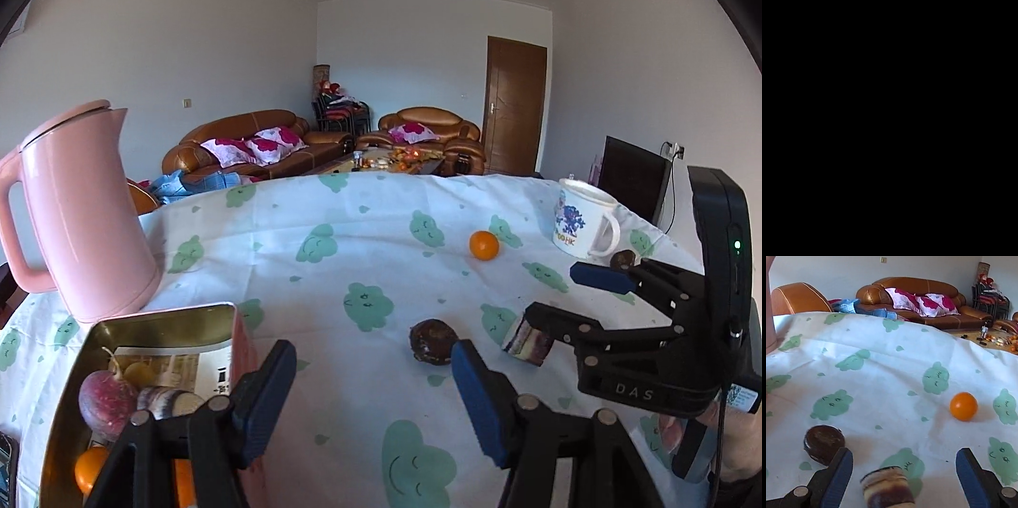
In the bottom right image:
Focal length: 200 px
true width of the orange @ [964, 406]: 36 mm.
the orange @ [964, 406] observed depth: 243 mm.
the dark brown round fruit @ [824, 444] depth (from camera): 172 mm.
